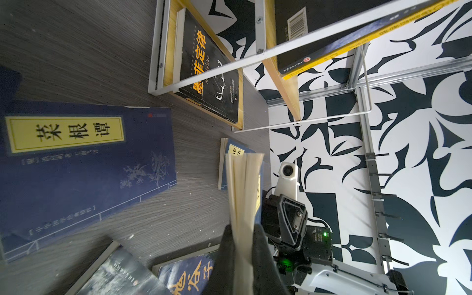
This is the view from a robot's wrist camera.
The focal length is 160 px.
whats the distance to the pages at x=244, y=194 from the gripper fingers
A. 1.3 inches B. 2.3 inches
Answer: A. 1.3 inches
